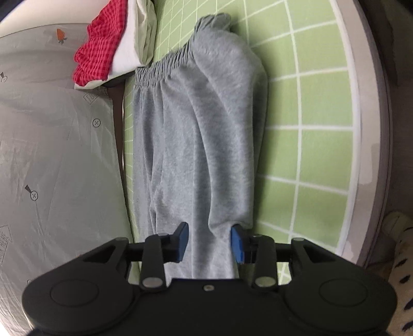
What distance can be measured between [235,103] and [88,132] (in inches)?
21.37

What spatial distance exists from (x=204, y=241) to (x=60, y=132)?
548 mm

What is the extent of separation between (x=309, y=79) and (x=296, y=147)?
0.05 m

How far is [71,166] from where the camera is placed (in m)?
0.46

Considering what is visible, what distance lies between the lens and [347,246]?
9.1 cm

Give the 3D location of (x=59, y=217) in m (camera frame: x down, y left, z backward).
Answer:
(0.110, 0.440, -0.422)

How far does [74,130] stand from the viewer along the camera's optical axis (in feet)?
1.52

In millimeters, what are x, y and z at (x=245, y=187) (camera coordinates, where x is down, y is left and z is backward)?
(6, -26, -140)

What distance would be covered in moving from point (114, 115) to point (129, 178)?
231mm

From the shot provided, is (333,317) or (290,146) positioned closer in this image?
(333,317)

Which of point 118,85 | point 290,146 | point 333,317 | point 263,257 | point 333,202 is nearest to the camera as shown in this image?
point 333,317

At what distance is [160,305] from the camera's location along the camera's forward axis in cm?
4.5

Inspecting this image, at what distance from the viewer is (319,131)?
0.10 metres

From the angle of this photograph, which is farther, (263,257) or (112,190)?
(112,190)

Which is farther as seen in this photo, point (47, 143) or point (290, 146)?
point (47, 143)

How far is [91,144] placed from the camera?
507 mm

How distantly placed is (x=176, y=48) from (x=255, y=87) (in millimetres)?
198

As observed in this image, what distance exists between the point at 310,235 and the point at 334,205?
0.092ft

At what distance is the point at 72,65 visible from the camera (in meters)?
0.45

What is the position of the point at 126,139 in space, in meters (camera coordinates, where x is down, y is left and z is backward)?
(-0.126, 0.265, -0.559)

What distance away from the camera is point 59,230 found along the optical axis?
1.385 feet

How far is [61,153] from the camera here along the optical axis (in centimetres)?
43.5

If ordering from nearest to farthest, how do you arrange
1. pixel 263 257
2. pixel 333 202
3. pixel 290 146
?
1. pixel 263 257
2. pixel 333 202
3. pixel 290 146
